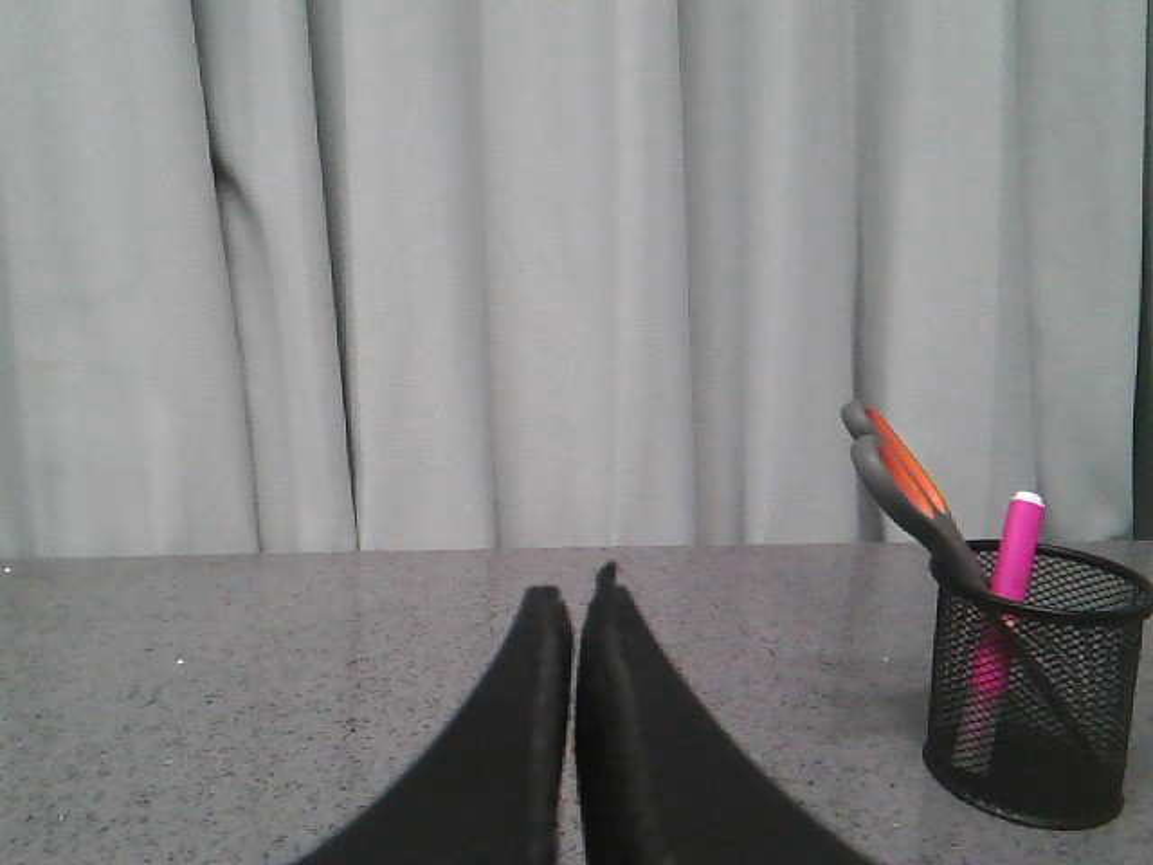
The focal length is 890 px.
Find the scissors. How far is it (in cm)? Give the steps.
Position in the image: (890, 469)
Endpoints: (843, 408), (982, 594)
Span in the image = sqrt((982 - 843)^2 + (594 - 408)^2) = 232 px
Physical span: about 9.9 cm
Distance = focal length * physical span / span in the image = 890 * 9.9 / 232 = 38.0 cm
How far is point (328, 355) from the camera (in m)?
0.647
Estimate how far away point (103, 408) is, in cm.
64.8
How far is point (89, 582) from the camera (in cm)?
61.6
